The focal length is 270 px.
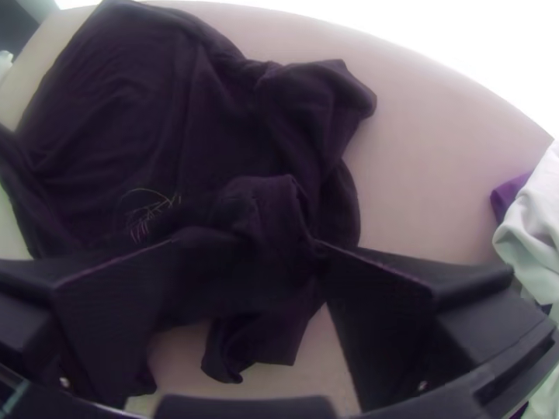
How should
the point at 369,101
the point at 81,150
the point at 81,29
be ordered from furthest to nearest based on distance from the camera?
1. the point at 81,29
2. the point at 81,150
3. the point at 369,101

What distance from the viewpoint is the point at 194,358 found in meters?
0.197

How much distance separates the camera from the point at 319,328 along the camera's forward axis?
7.69 inches

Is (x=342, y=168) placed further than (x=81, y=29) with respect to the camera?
No

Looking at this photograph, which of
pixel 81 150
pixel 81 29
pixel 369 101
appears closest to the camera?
pixel 369 101

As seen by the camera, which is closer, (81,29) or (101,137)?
(101,137)

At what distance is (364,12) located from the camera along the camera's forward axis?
244 millimetres

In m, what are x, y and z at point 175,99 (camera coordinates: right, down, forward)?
(-0.100, -0.106, 0.230)

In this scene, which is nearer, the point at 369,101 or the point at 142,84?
the point at 369,101

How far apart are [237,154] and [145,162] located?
0.094 m

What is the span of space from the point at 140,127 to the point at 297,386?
284mm

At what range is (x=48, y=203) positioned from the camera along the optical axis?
0.755 ft

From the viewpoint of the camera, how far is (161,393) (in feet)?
0.625

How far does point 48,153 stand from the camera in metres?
0.244

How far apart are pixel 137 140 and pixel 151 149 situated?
0.077 feet

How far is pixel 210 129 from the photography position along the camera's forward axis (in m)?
0.218

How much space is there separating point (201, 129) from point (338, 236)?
145mm

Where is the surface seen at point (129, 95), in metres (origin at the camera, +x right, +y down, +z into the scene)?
(-0.167, -0.126, 0.245)

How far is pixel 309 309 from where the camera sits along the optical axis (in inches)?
6.84

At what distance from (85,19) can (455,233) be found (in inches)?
25.74

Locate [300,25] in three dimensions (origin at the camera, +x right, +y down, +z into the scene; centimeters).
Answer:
(3.0, -20.2, 24.6)

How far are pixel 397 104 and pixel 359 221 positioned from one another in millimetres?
119

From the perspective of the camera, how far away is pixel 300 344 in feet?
0.637
